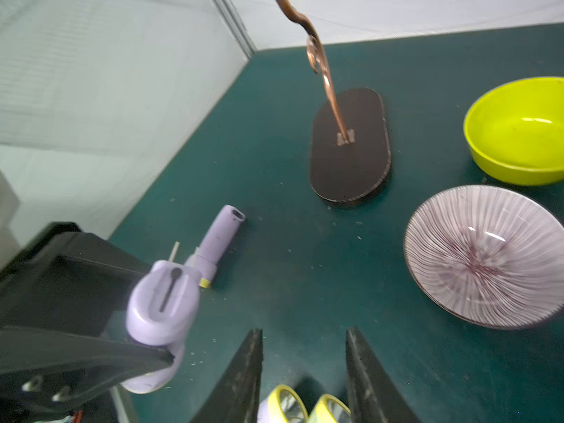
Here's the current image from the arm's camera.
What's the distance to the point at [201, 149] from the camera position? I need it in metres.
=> 0.609 metres
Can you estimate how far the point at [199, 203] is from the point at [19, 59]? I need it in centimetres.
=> 38.3 centimetres
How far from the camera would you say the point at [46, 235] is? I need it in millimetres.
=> 159 millimetres
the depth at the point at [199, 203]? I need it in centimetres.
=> 50.2 centimetres
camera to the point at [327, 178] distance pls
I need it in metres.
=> 0.350 metres
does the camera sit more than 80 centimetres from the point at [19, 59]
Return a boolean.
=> false
